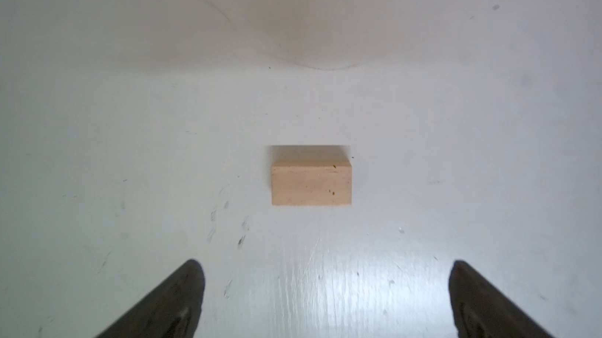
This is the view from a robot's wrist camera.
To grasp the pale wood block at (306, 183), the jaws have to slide left.
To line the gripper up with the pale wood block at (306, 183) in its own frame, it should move 0.014 meters left and 0.022 meters down.
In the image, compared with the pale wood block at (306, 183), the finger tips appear lower.
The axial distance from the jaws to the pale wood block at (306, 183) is 0.082 meters.
